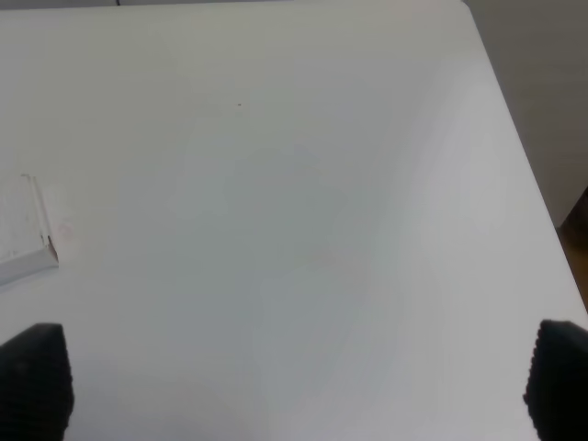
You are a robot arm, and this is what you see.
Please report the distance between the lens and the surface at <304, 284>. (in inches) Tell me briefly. Approximately 16.2 inches.
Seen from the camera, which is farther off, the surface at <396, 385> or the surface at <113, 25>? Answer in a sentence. The surface at <113, 25> lies farther out.
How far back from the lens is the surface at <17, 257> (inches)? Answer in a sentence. The surface at <17, 257> sits about 16.0 inches away.
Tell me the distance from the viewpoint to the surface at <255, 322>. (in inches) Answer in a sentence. The depth is 15.5 inches.
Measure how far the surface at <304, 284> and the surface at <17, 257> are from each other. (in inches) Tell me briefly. roughly 8.2 inches
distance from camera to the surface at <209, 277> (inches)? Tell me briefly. Approximately 16.3 inches.
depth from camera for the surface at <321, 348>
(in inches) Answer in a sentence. It's 15.0 inches away.
